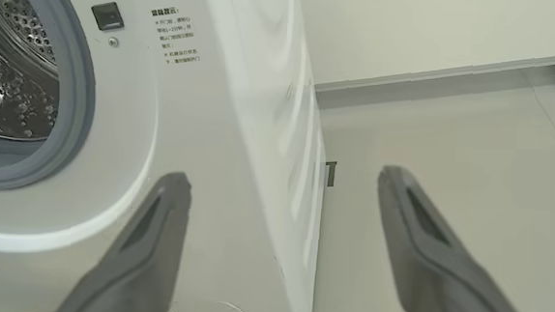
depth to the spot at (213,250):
0.51 meters.
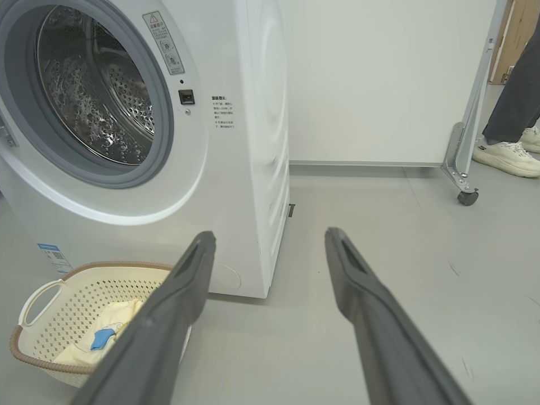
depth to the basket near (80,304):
0.59 meters.
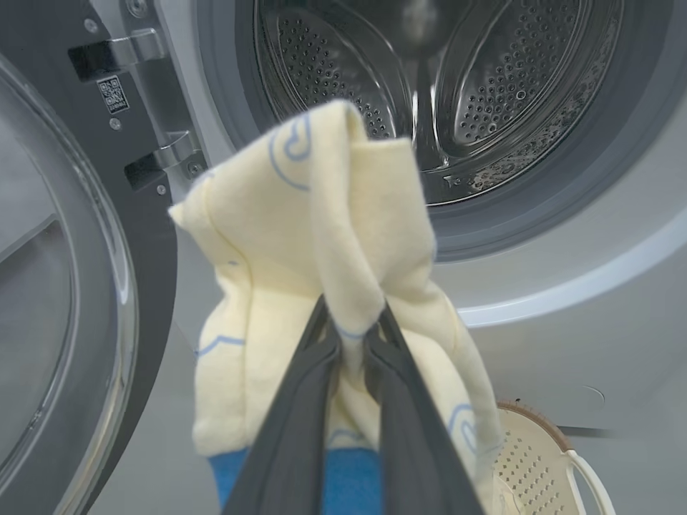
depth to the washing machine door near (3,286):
0.18 meters.
